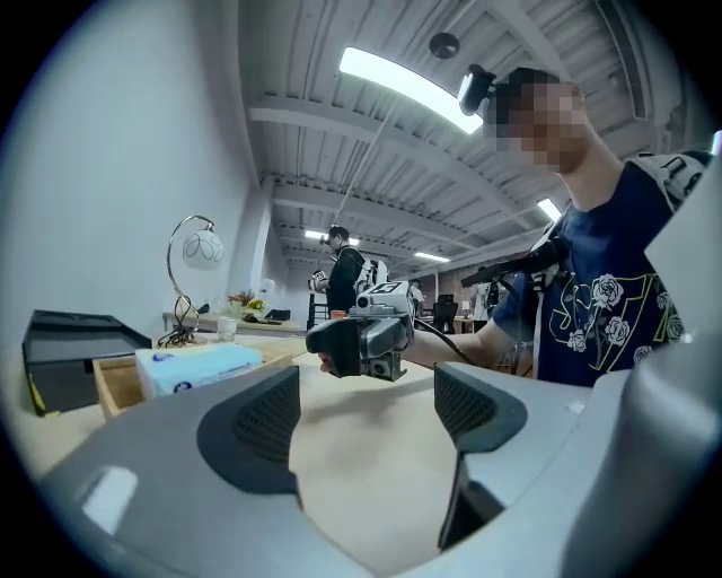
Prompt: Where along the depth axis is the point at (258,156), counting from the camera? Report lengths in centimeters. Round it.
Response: 178

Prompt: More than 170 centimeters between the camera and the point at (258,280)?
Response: Yep.

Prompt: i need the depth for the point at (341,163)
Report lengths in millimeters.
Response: 2233

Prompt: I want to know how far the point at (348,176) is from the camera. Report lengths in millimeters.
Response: 2528

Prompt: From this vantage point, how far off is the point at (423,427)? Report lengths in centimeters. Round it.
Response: 19

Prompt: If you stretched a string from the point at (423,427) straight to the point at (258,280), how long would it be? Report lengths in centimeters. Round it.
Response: 295

